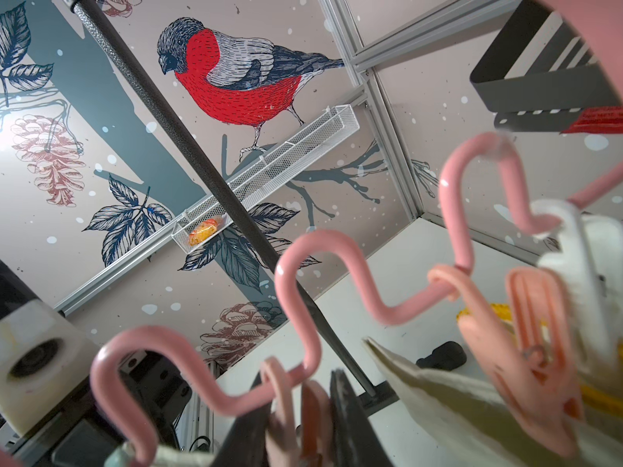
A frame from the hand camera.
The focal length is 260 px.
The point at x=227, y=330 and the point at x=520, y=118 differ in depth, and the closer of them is the point at x=520, y=118.
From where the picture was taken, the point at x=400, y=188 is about 77 cm away.
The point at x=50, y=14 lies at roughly 44 cm from the camera.
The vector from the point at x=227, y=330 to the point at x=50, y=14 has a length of 73 cm.
